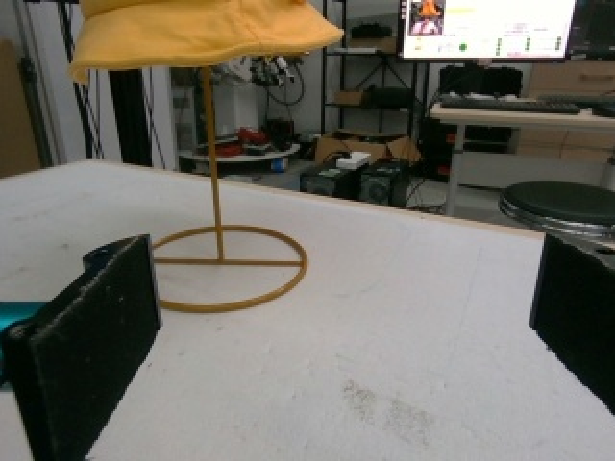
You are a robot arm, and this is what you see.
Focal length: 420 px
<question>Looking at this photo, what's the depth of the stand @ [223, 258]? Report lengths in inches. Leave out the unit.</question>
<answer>15.2</answer>
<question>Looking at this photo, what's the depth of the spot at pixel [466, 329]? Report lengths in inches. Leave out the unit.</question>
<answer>11.4</answer>
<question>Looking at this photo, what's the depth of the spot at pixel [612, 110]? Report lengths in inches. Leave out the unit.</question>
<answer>50.2</answer>
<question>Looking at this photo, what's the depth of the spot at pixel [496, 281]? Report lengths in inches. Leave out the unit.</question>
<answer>13.9</answer>
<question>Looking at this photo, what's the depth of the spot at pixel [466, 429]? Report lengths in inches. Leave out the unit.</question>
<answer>8.3</answer>
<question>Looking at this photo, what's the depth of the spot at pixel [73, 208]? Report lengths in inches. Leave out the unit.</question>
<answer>19.9</answer>
